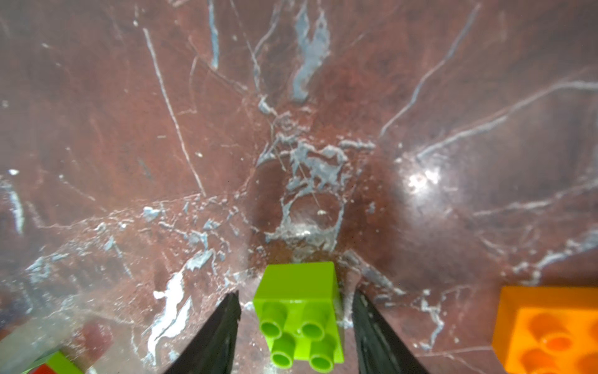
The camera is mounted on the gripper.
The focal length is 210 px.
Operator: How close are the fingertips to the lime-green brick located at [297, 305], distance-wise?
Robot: 17 millimeters.
